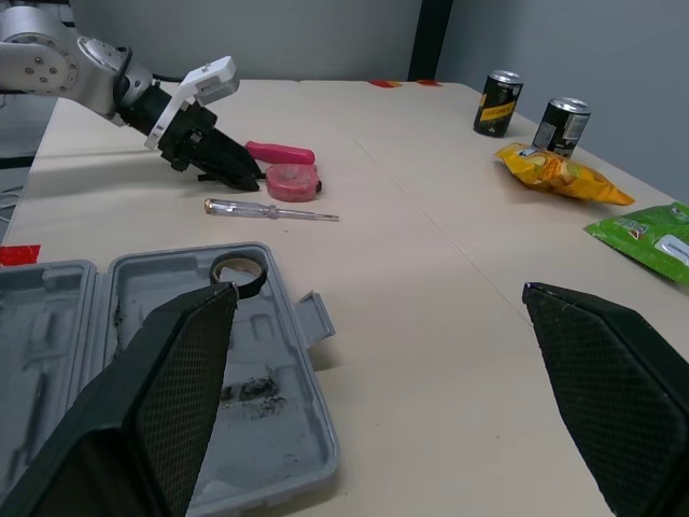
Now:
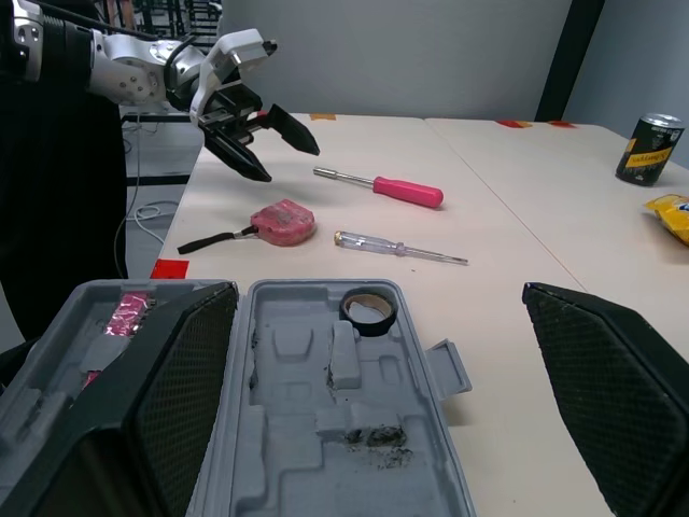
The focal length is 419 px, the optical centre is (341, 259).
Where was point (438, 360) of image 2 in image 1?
[305, 311]
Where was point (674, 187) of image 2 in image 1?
[518, 137]
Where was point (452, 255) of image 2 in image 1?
[324, 213]
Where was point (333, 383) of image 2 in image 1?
hidden
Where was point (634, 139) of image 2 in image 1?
[485, 94]
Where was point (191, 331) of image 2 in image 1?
on the gripper
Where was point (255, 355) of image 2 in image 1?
[119, 333]
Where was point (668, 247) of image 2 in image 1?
[512, 189]
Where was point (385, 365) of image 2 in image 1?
[258, 324]
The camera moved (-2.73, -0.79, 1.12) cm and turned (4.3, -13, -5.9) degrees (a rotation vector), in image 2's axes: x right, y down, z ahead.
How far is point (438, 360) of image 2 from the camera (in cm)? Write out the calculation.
In image 1: (305, 311)
Lens distortion: small
Corrected for the turn = (305, 311) rotated by (-4.3, 13, 5.9) degrees = (394, 345)
Shift in x = 394 - 438 = -44 px
Pixels from centre = 394 - 341 = 53 px
Depth = (focal length · move right - pixels from centre · move ahead) / shift = (419 · (-2.73) - 53 · 1.12) / (-44) = (-1143.87 - 59.36) / (-44) = -1203.23 / (-44) = 27.3 cm
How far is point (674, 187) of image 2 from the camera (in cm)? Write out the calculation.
In image 1: (518, 137)
Lens distortion: too large to triangulate
Estimated depth ≈ 59.3 cm
